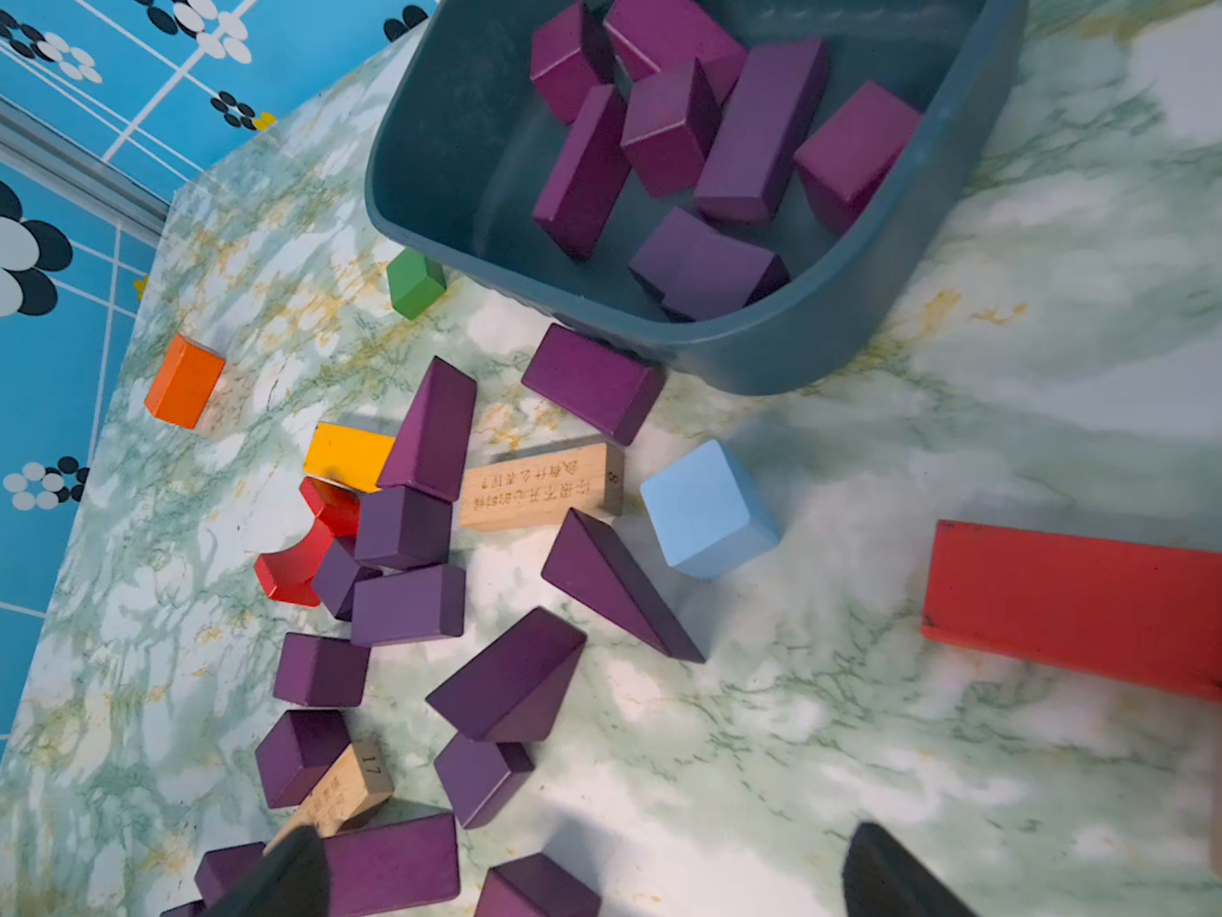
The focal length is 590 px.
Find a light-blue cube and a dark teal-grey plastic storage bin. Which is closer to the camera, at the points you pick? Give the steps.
Light-blue cube: at (716, 528), depth ≈ 17.8 cm
Dark teal-grey plastic storage bin: at (468, 138), depth ≈ 30.2 cm
Compare the depths: 17.8 < 30.2
Closer to the camera: light-blue cube
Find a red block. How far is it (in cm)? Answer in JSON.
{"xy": [1117, 610], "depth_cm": 13.8}
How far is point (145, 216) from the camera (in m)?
0.649
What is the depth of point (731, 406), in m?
0.218
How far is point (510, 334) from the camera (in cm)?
28.9
